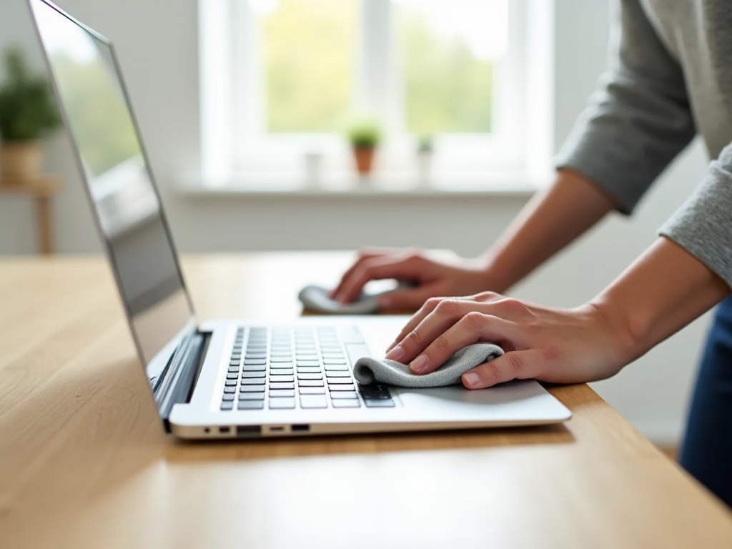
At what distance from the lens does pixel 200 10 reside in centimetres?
235

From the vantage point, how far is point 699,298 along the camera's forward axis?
2.17 ft

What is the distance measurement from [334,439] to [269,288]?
636 millimetres

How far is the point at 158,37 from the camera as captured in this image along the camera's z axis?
7.73ft

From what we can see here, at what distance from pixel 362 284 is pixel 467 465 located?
1.72 feet

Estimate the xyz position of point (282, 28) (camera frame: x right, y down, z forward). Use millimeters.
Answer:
(-270, -798, 2641)

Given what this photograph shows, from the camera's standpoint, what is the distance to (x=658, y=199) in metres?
2.42

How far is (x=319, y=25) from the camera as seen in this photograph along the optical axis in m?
2.65

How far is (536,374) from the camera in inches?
23.6

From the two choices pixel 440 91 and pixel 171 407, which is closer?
pixel 171 407

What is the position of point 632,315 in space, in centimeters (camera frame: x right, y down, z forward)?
(21, 3, 65)

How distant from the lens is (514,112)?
2.66 m

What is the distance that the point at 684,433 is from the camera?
109cm

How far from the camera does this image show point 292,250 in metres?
2.47

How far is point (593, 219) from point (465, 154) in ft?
5.43

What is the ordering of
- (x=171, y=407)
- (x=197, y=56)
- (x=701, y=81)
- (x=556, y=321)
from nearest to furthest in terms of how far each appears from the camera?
(x=171, y=407)
(x=556, y=321)
(x=701, y=81)
(x=197, y=56)

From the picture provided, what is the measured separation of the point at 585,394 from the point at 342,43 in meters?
2.23

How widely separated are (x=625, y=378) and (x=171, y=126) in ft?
5.14

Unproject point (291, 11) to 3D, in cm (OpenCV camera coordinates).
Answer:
(-24, -85, 264)

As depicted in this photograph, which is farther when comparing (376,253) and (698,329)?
(698,329)

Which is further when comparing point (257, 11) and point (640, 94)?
point (257, 11)

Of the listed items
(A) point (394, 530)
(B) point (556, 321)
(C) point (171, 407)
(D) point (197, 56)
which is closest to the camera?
(A) point (394, 530)

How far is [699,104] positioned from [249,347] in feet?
1.95
